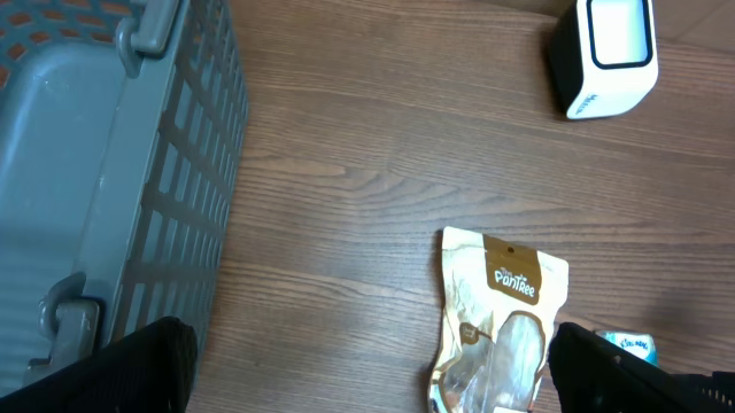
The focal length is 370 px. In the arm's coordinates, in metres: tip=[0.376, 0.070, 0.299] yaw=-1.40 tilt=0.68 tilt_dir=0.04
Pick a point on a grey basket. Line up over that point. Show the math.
Grey basket: at (123, 114)
Going straight down, the gripper lands at: (338, 301)
Offset right in the image ≈ -0.098 m
Offset up in the image ≈ 0.084 m
Image right, in the arm's axes = (cos(yaw), sin(yaw)) = (cos(-1.40), sin(-1.40)) = (0.170, -0.985)
Image up, in the arm's axes = (-sin(yaw), cos(yaw)) = (0.985, 0.170)
Move = offset right × image right + offset up × image up = -0.098 × (0.170, -0.985) + 0.084 × (0.985, 0.170) = (0.066, 0.111) m
New position = tip + move = (0.376, 0.070) + (0.066, 0.111) = (0.442, 0.181) m
Length of the move = √(0.066² + 0.111²) = 0.129 m
Lined up before moving (within 0.02 m)? 0.129 ≥ 0.02, so no
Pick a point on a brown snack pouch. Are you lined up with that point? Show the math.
Brown snack pouch: at (507, 280)
Going straight down, the gripper lands at: (338, 301)
Offset right in the image ≈ 0.166 m
Offset up in the image ≈ 0.022 m
Image right, in the arm's axes = (cos(yaw), sin(yaw)) = (cos(-1.40), sin(-1.40)) = (0.170, -0.985)
Image up, in the arm's axes = (-sin(yaw), cos(yaw)) = (0.985, 0.170)
Move = offset right × image right + offset up × image up = 0.166 × (0.170, -0.985) + 0.022 × (0.985, 0.170) = (0.050, -0.160) m
New position = tip + move = (0.376, 0.070) + (0.050, -0.160) = (0.426, -0.090) m
Length of the move = √(0.050² + (-0.160)²) = 0.168 m
Lined up (within 0.02 m)? 0.168 ≥ 0.02, so no
